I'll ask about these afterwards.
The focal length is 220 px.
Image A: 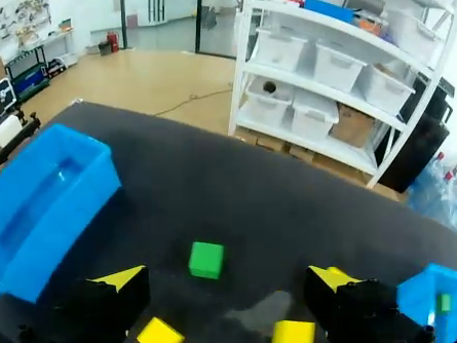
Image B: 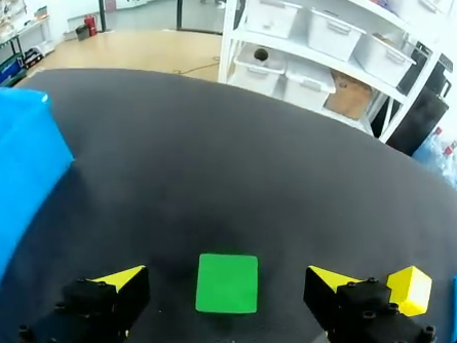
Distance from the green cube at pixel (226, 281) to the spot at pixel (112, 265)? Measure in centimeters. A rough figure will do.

8

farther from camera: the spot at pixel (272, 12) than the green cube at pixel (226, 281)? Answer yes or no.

yes

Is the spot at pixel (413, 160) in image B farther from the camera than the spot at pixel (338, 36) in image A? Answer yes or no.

no

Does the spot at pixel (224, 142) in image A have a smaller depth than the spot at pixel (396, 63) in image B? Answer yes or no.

yes

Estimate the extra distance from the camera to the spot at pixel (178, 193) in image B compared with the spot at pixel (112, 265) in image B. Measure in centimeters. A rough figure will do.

4

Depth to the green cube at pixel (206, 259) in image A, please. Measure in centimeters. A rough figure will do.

20

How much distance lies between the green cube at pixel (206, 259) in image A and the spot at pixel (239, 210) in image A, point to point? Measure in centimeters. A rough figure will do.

9

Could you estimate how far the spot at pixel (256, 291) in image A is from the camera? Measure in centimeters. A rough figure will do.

20

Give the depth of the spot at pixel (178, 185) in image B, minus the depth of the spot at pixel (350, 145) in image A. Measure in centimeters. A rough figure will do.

-123

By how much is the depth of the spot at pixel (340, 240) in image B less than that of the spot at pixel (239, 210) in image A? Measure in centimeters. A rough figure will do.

14

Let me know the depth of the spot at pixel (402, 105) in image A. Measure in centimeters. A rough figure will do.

92

